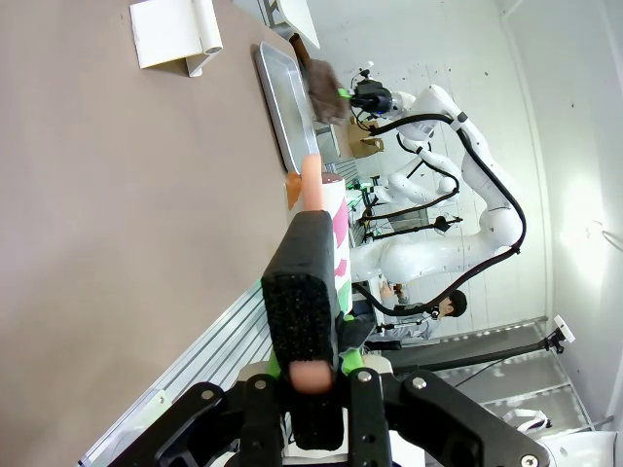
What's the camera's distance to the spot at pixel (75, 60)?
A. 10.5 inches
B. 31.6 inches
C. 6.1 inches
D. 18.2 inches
A
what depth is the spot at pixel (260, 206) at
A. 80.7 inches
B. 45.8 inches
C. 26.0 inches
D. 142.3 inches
C
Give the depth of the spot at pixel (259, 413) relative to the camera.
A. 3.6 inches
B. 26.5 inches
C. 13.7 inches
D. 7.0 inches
A
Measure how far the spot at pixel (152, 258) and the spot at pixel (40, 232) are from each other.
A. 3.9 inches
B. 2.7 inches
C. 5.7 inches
C
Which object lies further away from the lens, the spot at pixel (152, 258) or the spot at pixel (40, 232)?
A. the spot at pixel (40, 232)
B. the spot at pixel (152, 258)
B
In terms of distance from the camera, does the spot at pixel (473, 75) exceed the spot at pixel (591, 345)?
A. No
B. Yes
B
